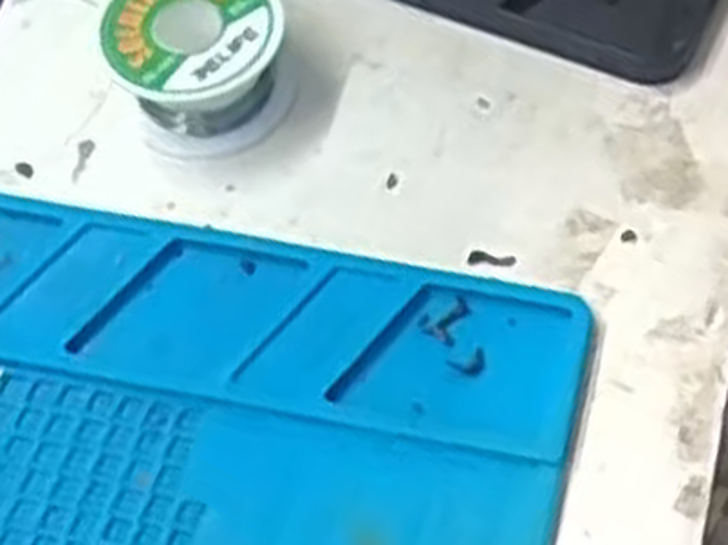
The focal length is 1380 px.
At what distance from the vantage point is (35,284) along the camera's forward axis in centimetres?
39.2

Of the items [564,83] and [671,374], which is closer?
[671,374]

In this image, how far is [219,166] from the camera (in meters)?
0.412

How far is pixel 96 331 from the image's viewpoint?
1.252 feet

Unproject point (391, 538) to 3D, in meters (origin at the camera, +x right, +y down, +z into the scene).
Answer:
(0.007, 0.066, 0.343)

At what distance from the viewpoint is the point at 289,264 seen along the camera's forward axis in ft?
1.271

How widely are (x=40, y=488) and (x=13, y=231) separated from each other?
7.9 centimetres

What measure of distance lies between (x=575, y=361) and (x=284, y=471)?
8.1 cm

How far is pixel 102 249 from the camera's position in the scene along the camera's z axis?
0.393 m

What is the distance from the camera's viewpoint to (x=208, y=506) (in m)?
0.354

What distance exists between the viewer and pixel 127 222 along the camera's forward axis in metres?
0.397

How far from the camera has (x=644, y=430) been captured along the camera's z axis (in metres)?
0.353

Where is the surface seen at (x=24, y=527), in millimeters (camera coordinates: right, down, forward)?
(-84, 64, 356)

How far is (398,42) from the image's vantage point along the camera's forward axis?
43.1 cm

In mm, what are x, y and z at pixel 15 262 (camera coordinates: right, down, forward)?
(-96, -3, 398)

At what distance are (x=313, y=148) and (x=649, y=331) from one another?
0.378 ft

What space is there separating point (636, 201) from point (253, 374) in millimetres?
120

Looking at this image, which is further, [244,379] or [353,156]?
[353,156]

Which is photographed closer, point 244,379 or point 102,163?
point 244,379

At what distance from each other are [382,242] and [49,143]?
107 millimetres
